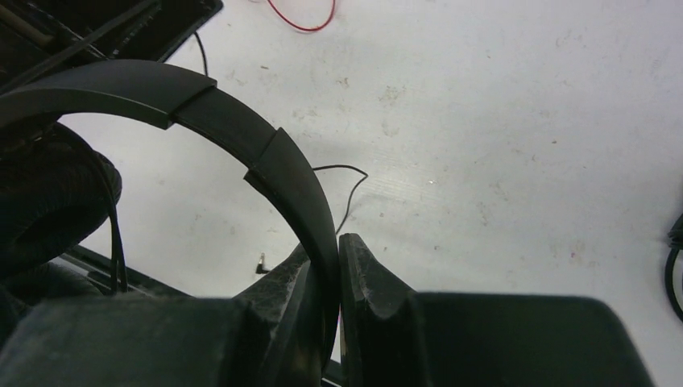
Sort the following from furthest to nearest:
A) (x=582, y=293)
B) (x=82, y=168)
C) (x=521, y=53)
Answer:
(x=521, y=53) > (x=582, y=293) > (x=82, y=168)

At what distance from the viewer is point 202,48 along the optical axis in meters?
0.538

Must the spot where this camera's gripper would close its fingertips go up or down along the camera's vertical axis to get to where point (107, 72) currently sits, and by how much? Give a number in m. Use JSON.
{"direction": "up", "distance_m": 0.048}

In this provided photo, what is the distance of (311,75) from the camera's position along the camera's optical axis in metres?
0.492

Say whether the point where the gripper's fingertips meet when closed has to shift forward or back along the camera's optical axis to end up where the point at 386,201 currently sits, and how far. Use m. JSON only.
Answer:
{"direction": "forward", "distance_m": 0.299}

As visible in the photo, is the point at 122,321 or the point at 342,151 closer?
the point at 122,321

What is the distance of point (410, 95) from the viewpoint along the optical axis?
455mm

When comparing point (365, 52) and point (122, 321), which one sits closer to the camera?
point (122, 321)

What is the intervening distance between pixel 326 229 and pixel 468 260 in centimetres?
35.7

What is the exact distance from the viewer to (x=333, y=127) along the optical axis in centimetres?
47.6

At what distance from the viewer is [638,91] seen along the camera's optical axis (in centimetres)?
39.3

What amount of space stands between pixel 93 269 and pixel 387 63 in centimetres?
52.3

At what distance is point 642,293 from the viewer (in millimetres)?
371

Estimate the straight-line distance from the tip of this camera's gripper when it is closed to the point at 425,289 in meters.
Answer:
0.311

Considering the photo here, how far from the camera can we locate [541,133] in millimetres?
412

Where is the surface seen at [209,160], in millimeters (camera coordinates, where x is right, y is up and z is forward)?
(-190, 48, 515)

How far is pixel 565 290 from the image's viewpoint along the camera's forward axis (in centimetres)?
38.9

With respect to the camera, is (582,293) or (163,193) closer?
(582,293)

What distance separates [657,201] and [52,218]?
1.703 ft

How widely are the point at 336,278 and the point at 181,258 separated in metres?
0.470

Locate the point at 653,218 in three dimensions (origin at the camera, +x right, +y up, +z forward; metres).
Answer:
(0.343, -0.027, 0.376)

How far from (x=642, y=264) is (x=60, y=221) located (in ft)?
1.650

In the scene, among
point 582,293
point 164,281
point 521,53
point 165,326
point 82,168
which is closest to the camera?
point 165,326

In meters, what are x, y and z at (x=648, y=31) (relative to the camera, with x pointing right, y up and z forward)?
(0.356, 0.185, 0.397)

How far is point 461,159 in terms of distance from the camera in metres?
0.431

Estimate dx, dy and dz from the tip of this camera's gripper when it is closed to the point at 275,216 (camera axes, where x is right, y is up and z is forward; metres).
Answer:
(-0.085, -0.014, 0.333)

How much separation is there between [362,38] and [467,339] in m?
0.502
